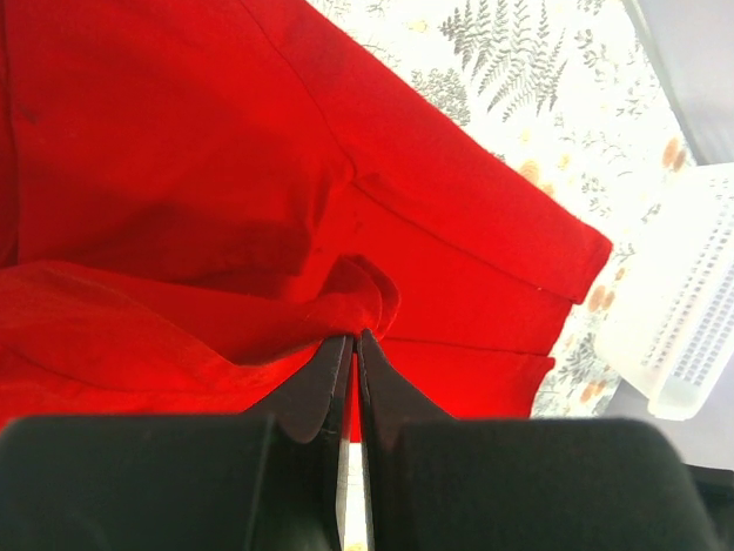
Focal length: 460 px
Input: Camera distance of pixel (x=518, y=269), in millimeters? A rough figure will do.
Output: approximately 456 millimeters
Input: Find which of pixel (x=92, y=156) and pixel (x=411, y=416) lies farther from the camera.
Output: pixel (x=92, y=156)
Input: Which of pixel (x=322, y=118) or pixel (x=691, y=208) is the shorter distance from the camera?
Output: pixel (x=322, y=118)
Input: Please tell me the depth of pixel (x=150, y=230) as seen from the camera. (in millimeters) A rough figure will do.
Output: approximately 227 millimeters
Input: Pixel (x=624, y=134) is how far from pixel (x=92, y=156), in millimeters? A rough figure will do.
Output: approximately 508 millimeters
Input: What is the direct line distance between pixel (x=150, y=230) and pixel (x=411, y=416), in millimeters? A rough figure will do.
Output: approximately 194 millimeters
